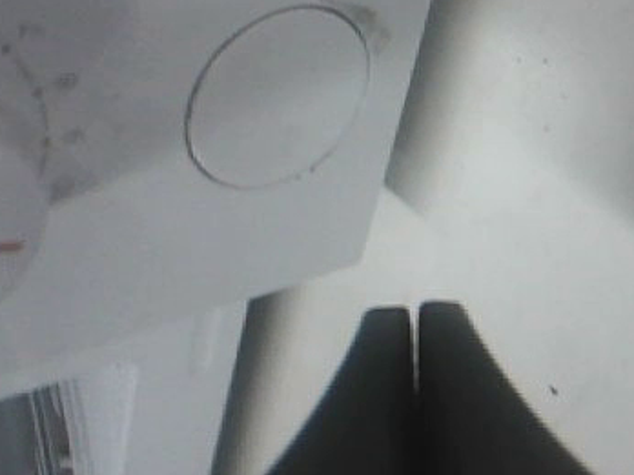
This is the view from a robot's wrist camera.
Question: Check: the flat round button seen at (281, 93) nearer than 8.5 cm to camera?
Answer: no

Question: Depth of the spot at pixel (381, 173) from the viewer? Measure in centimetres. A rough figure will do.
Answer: roughly 17 cm

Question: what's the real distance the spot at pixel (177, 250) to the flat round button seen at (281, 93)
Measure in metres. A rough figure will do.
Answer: roughly 0.03 m

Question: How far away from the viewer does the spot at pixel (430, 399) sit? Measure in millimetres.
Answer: roughly 97 mm

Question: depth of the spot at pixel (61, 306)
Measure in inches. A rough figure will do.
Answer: roughly 6 in

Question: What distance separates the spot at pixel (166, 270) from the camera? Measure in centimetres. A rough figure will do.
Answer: roughly 15 cm

